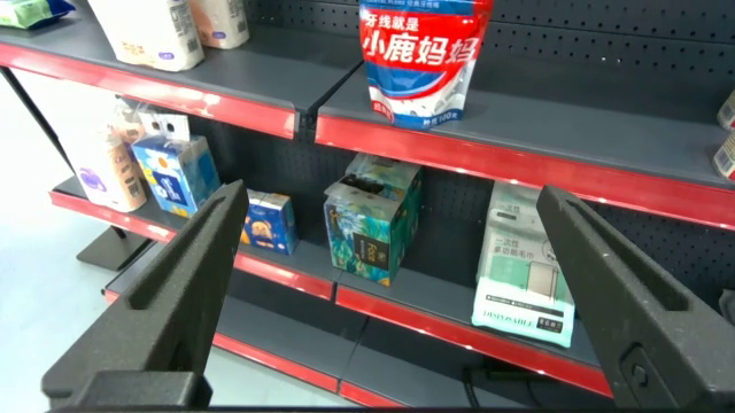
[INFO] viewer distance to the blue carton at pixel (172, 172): 78.7 centimetres
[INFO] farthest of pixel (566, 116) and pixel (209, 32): Pixel (209, 32)
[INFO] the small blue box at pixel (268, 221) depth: 75.5 centimetres
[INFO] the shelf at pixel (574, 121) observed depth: 49.3 centimetres
